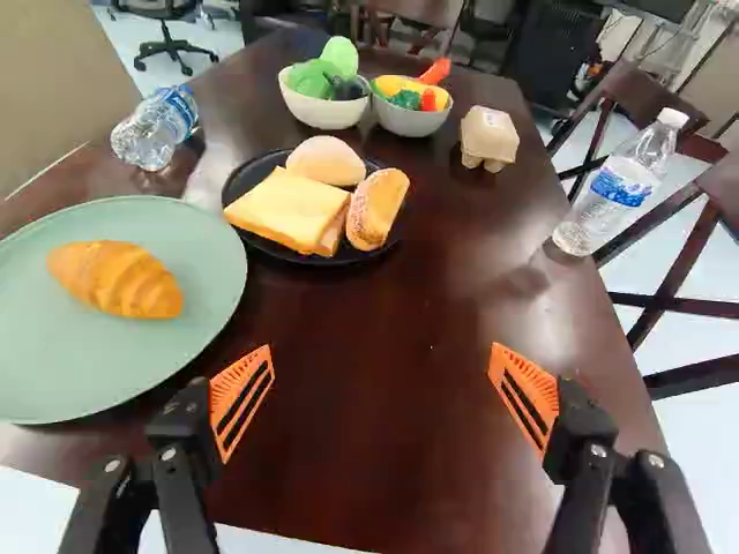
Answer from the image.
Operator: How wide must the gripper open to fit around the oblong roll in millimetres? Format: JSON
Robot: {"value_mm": 60}
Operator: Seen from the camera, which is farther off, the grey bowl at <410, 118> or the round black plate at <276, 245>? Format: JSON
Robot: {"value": "grey bowl"}
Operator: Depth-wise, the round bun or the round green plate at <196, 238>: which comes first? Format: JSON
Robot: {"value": "round green plate"}
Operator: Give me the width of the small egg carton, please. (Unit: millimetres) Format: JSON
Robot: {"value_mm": 110}
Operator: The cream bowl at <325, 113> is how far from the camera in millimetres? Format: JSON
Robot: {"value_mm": 480}
